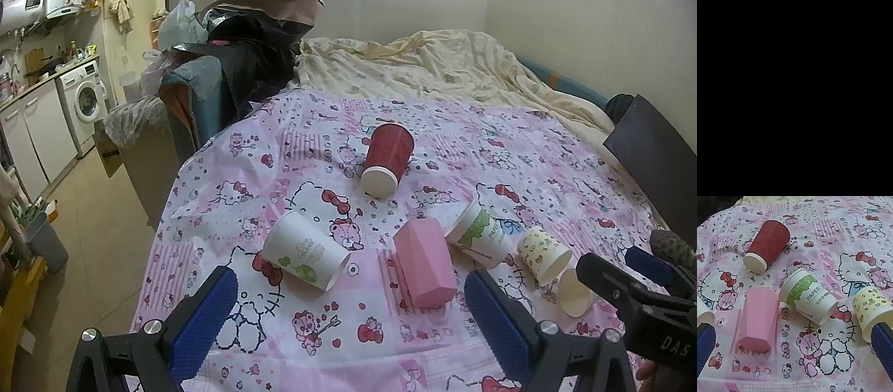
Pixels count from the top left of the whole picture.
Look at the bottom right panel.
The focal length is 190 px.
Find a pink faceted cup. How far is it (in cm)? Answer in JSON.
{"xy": [757, 320], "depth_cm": 28.2}
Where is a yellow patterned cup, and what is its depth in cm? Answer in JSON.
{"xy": [876, 312], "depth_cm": 24.0}
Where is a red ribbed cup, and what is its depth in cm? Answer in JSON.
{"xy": [767, 247], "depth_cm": 44.4}
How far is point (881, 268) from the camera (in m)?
0.382
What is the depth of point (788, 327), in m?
0.314
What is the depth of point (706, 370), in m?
0.263
